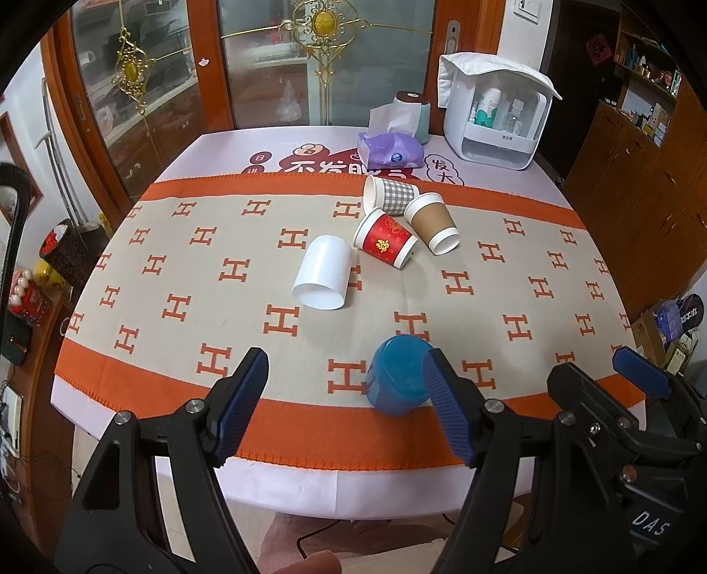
**Does the point at x=309, y=190 appear deeper in the image than the point at x=132, y=341?
1: No
2: Yes**
2: Yes

**Estimate the camera's range to the point at x=446, y=462.
1: 26.0 cm
2: 45.6 cm
3: 79.9 cm
4: 14.8 cm**
1: 26.0 cm

**So how far away from us is the point at x=150, y=268 in this picture?
1: 41.9 cm
2: 10.3 cm
3: 20.8 cm
4: 84.4 cm**
1: 41.9 cm

